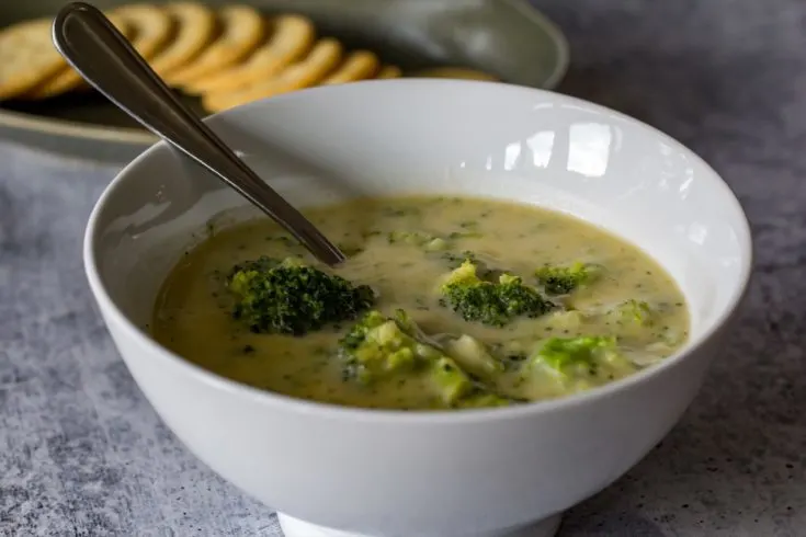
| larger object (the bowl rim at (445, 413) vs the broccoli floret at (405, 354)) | The bowl rim. |
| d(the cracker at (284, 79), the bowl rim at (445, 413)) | 12.6 inches. |
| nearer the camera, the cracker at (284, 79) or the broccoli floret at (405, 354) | The broccoli floret. |
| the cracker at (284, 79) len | 2.1 inches. |
